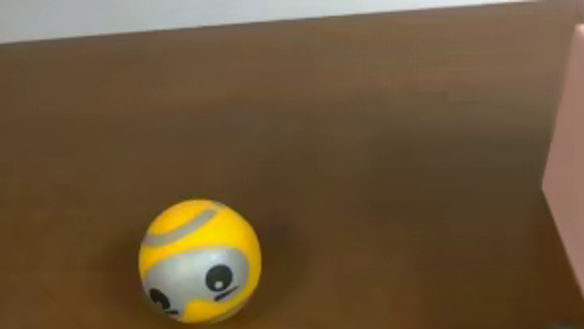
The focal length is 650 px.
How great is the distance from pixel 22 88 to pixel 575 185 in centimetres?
42.7

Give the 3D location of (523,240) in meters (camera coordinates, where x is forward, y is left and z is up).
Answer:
(0.358, -0.122, -0.040)

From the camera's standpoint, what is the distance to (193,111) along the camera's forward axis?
19.01 inches

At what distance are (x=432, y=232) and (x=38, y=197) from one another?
9.64 inches

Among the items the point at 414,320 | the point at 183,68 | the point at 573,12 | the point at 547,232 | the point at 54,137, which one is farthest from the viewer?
the point at 573,12

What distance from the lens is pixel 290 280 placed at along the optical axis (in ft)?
1.112

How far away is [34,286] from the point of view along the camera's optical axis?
0.340 metres

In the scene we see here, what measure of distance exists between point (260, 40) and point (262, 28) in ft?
0.084

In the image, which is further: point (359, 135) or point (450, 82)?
point (450, 82)

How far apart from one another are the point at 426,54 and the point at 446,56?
0.052 ft

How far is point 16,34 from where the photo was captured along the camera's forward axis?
0.606 m

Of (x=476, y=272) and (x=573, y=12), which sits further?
(x=573, y=12)

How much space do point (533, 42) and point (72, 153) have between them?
0.383 m

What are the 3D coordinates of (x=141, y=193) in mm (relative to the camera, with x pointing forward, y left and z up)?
(404, 97, -18)

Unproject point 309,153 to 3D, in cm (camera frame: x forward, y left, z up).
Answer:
(43.2, -1.1, 0.8)

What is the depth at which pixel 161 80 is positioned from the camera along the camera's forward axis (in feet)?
1.733

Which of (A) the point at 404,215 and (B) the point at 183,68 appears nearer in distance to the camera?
(A) the point at 404,215

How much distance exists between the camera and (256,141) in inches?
17.56

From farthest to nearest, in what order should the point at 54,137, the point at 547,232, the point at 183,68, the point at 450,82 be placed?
the point at 183,68
the point at 450,82
the point at 54,137
the point at 547,232

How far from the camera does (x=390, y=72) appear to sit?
51.8 centimetres

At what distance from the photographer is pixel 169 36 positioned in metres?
0.600

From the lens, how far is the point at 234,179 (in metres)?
0.412

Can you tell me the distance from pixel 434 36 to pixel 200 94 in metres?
0.213
